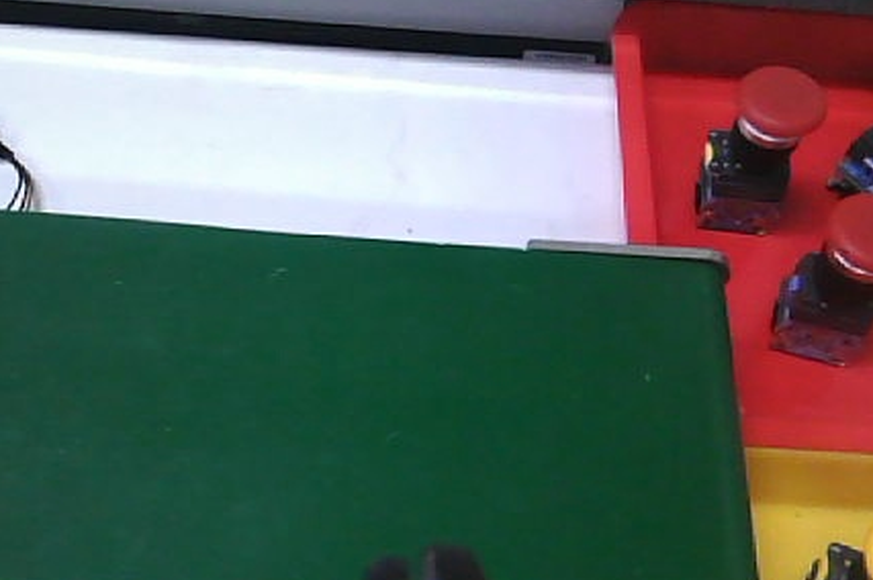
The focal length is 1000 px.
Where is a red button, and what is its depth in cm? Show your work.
Location: (779, 101)
Edges: (739, 103), (824, 103)
Span in pixels = 824 - 739 = 85 px
True span ≈ 3.5 cm
Distance from the camera = focal length × true span / span in pixels = 1000 × 3.5 / 85 = 41.2 cm
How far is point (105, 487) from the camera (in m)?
0.336
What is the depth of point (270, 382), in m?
0.358
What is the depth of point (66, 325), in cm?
36.6
